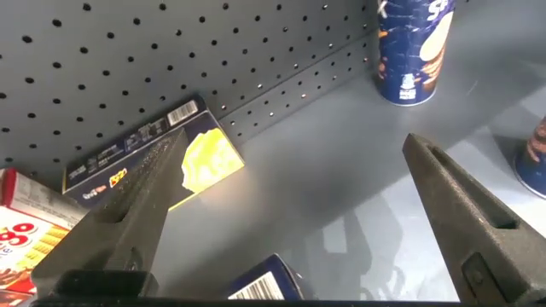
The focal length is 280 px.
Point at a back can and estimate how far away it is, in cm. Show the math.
Position in the image: (413, 51)
Edge pixels: (379, 50), (443, 54)
Size in pixels = sqrt((443 - 379)^2 + (54 - 50)^2) = 64 px
Real size: about 6.5 cm
Distance = focal length * real size / size in pixels = 280 * 6.5 / 64 = 28.4 cm
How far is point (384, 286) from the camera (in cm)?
24.5
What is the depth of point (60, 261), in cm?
6.4
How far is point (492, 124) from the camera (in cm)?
30.5
